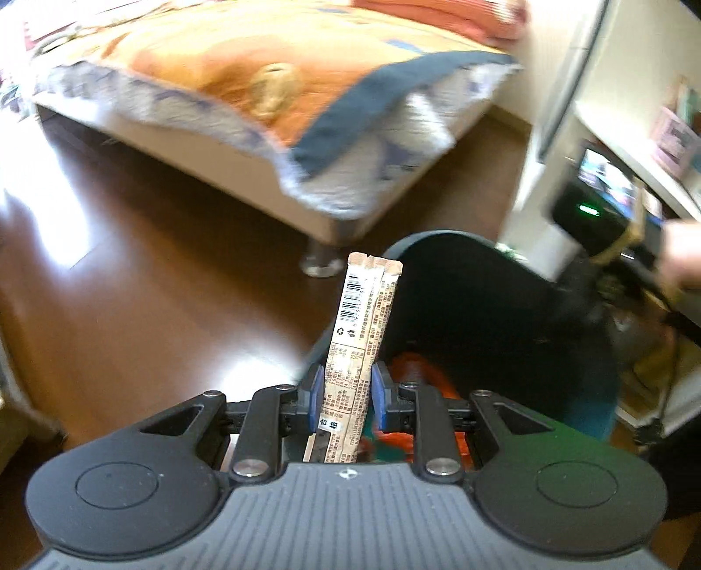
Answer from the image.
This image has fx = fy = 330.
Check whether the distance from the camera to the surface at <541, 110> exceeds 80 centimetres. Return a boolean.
True

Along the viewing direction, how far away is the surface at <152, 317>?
54.4 centimetres

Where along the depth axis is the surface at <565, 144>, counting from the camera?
47.8 centimetres

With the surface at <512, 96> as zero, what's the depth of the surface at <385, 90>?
-91.3 centimetres

